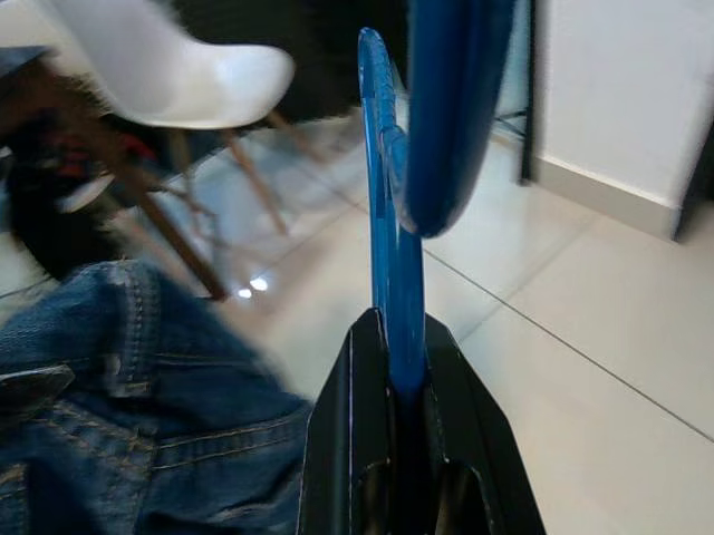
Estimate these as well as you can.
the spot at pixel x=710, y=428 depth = 732 mm
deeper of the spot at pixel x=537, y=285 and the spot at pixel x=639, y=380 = the spot at pixel x=537, y=285
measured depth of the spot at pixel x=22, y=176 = 985 mm
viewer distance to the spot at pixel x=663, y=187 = 890 mm
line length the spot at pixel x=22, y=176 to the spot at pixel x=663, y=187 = 1340 mm
